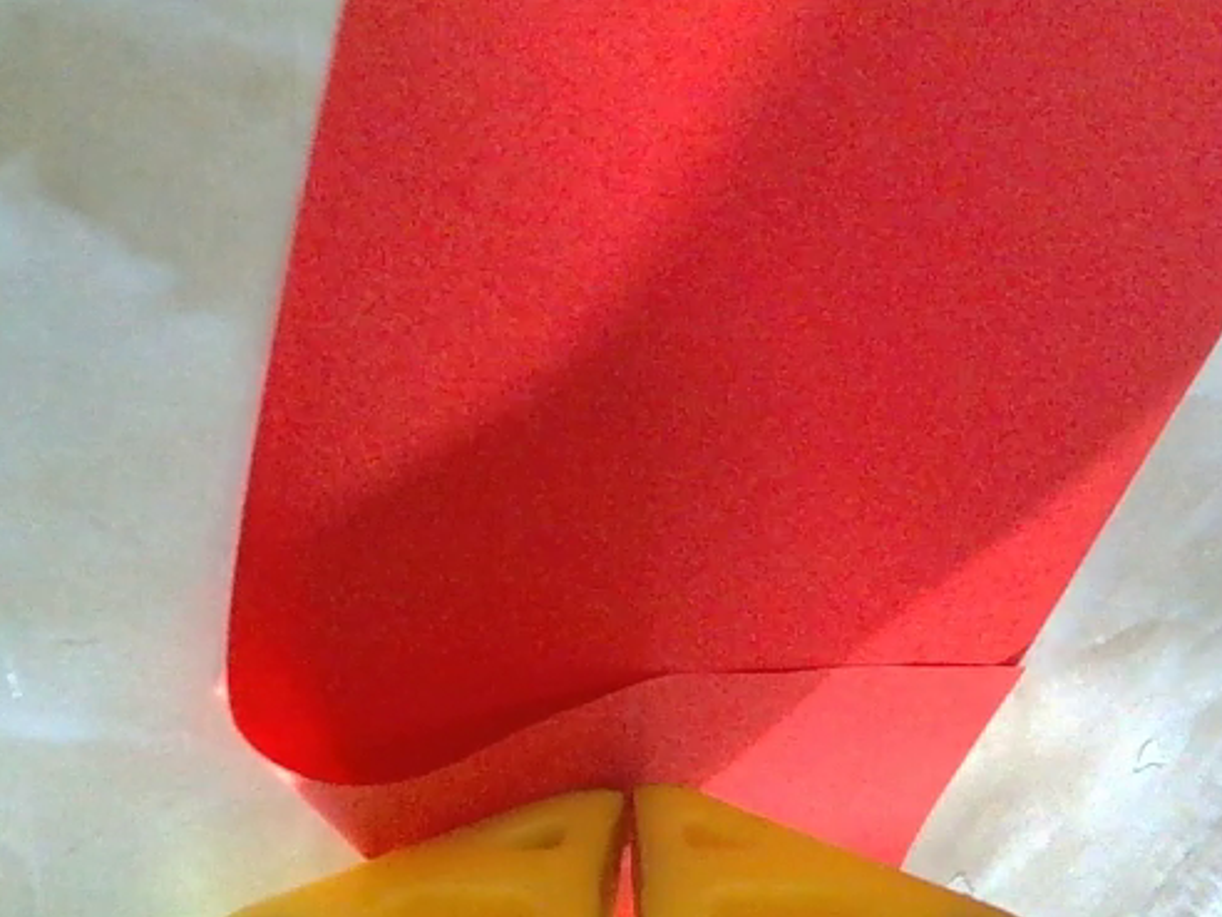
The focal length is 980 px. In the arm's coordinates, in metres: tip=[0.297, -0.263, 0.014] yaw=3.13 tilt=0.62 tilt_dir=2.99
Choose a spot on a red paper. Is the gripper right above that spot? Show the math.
Red paper: at (781, 239)
Going straight down, the gripper lands at: (617, 826)
Error right in the picture ~ 0.013 m
Error up in the picture ~ 0.055 m
Picture right, in the arm's axes = (cos(yaw), sin(yaw)) = (cos(3.13), sin(3.13)) = (-1.000, 0.012)
Picture up, in the arm's axes = (-sin(yaw), cos(yaw)) = (-0.012, -1.000)
Move = error right * picture right + error up * picture up = 0.013 * (-1.000, 0.012) + 0.055 * (-0.012, -1.000) = (-0.014, -0.055) m
Goal = tip + move = (0.297, -0.263) + (-0.014, -0.055) = (0.283, -0.318) m
Distance to move = sqrt((-0.014)**2 + (-0.055)**2) = 0.057 m
Lined up (within 0.02 m)? 0.057 >= 0.02, so no
